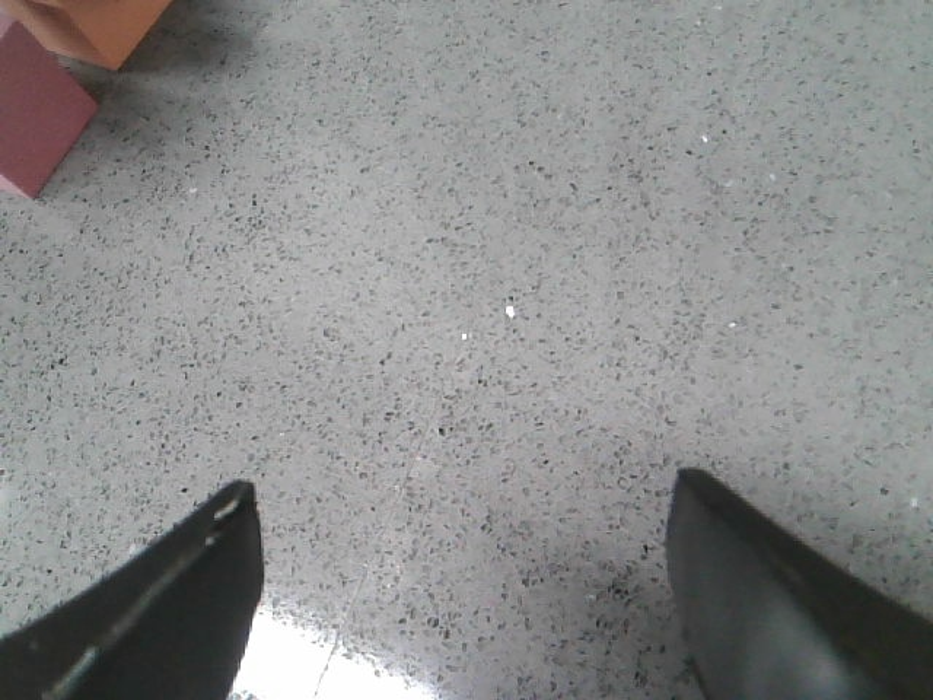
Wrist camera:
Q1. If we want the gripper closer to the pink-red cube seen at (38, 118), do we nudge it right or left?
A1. Left

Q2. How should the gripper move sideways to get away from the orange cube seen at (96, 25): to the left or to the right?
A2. Right

